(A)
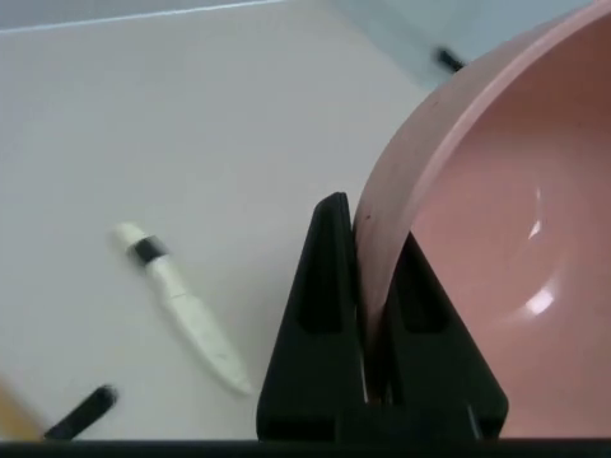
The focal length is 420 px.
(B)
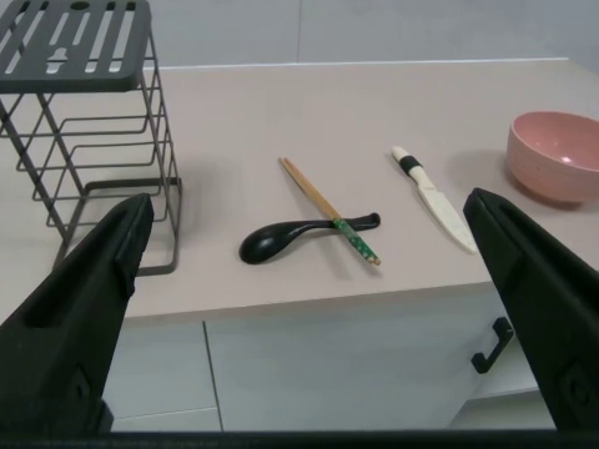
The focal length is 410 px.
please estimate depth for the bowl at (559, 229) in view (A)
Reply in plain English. The bowl at (559, 229) in view (A) sits about 6.0 inches away.
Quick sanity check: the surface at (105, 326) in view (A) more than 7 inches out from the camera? Yes
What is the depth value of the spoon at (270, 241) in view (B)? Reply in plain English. Approximately 16.5 inches.
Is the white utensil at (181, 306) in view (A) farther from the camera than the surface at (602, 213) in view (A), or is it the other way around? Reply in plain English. The white utensil at (181, 306) in view (A) is the more distant one.
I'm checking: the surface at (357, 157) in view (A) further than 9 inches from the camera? Yes
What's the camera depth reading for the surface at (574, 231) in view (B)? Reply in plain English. It's about 19.3 inches away.
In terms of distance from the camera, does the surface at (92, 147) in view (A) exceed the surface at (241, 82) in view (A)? No
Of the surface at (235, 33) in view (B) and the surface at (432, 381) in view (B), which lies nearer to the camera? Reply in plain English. The surface at (432, 381) in view (B) is nearer the lens.
